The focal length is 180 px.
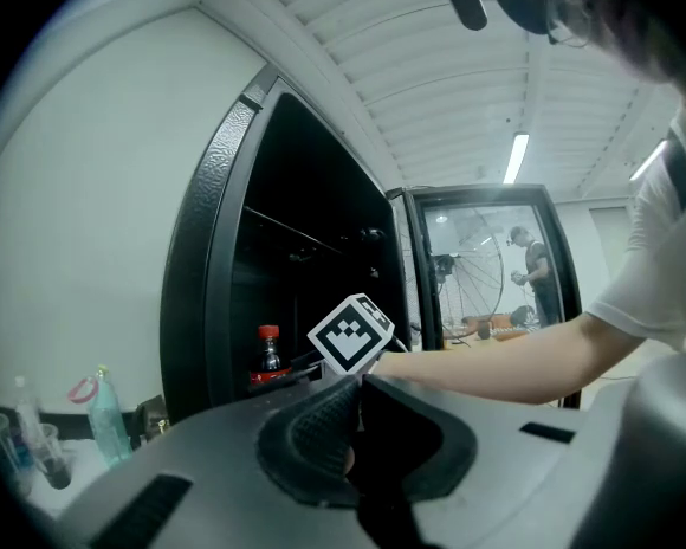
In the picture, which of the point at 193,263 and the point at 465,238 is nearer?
the point at 193,263

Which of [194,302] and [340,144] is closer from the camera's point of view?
[194,302]

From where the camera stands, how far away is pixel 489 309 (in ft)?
1.113

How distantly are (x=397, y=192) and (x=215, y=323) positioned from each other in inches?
17.40

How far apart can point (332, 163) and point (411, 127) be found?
7.920ft

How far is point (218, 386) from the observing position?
7.7 centimetres

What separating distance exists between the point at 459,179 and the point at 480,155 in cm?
58.3

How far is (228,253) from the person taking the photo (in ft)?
0.323

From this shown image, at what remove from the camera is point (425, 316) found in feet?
1.055

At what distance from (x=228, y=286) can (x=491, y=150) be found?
3404mm

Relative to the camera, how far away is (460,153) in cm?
203.9

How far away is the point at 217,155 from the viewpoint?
0.329ft

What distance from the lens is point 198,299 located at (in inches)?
3.24

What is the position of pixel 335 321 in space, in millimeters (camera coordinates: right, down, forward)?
(-8, 49, 184)

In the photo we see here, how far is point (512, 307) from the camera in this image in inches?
12.45

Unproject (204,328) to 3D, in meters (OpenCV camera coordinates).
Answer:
(-0.074, 0.027, 0.080)

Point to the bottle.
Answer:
(267, 353)

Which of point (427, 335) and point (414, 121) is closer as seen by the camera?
point (427, 335)
